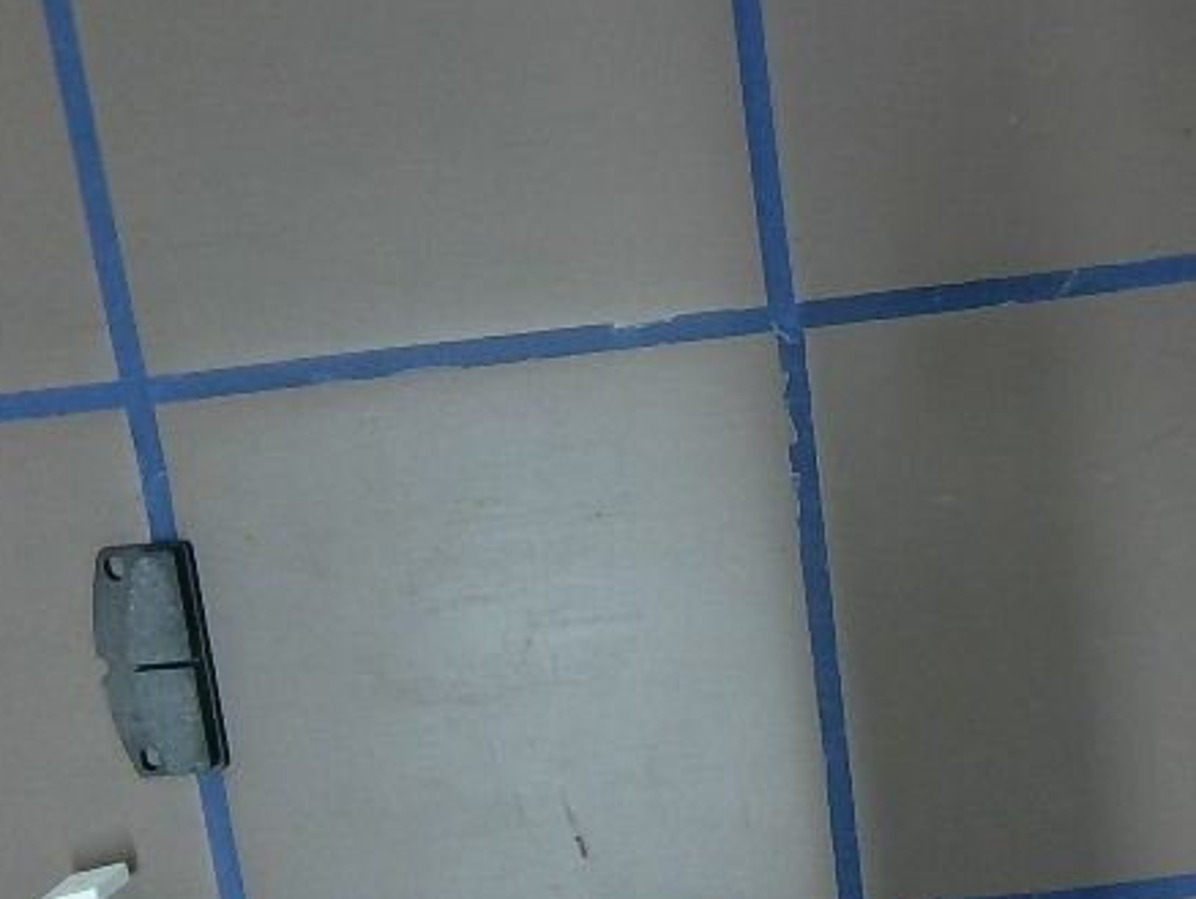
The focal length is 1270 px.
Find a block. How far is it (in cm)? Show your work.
Position in the image: (162, 657)
Edge pixels: (135, 545), (175, 776)
Size in the image = sqrt((175 - 135)**2 + (776 - 545)**2) = 234 px
Physical size ~ 9.0 cm
Distance from the camera = focal length * physical size / size in the image = 1270 * 9.0 / 234 = 48.8 cm
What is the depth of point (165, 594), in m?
0.47
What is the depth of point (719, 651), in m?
0.48
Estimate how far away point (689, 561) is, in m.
0.48
